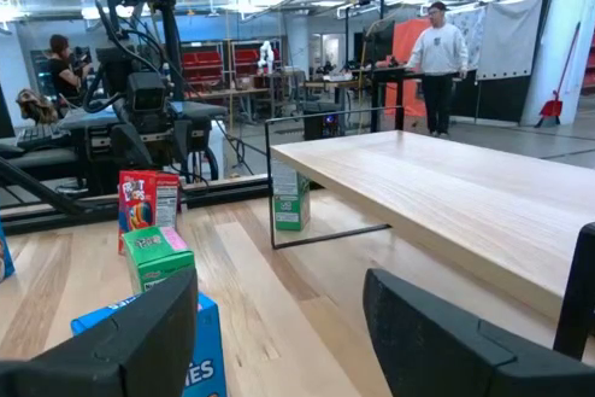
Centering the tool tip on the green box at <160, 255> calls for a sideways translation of 7.6 centimetres to the left.
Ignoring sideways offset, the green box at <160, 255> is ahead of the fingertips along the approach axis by 17.1 centimetres.
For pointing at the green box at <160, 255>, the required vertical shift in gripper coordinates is down.
